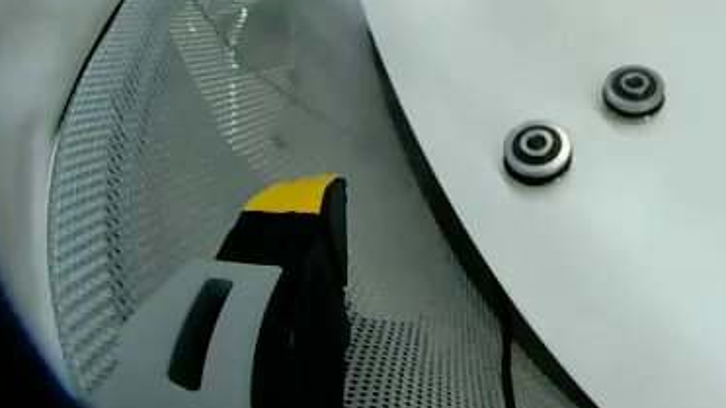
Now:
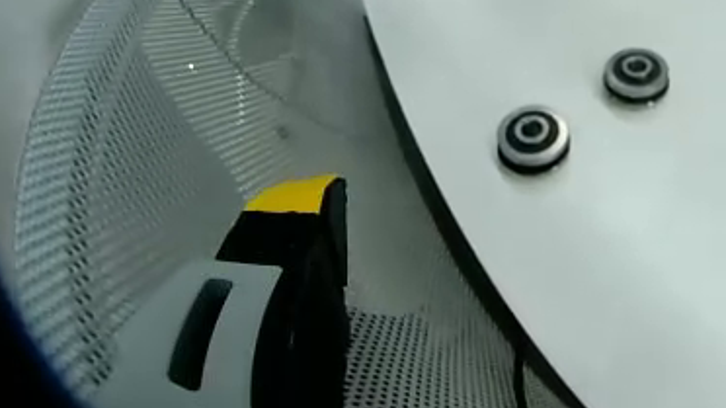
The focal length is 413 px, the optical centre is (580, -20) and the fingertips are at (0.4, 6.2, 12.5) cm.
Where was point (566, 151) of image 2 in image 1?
[569, 163]
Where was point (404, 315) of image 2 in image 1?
[407, 319]
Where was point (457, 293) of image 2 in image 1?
[459, 296]
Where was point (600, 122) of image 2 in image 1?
[600, 135]
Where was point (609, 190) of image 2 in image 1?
[610, 201]
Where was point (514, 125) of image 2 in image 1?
[519, 139]
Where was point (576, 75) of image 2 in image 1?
[575, 90]
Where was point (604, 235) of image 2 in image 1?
[606, 243]
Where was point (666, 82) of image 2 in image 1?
[662, 98]
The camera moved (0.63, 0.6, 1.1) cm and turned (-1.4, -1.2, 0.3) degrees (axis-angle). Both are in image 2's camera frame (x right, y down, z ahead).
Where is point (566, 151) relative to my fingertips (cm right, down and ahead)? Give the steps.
In image 1: (569, 163)
Lens distortion: too large to triangulate
Depth ≈ 22.1 cm
Right of the camera ≈ -0.8 cm
Down from the camera ≈ 9.8 cm
From the fingertips = (right, down, depth) − fingertips = (-0.8, 9.8, 22.1) − (0.4, 6.2, 12.5) = (-1.2, 3.6, 9.6) cm
Between the fingers? no
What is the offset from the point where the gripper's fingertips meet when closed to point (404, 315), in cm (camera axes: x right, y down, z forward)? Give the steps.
In image 1: (407, 319)
Lens distortion: too large to triangulate
Depth ≈ 14.0 cm
Right of the camera ≈ -8.7 cm
Down from the camera ≈ 16.7 cm
From the fingertips = (right, down, depth) − fingertips = (-8.7, 16.7, 14.0) − (0.4, 6.2, 12.5) = (-9.1, 10.5, 1.5) cm
Between the fingers? no
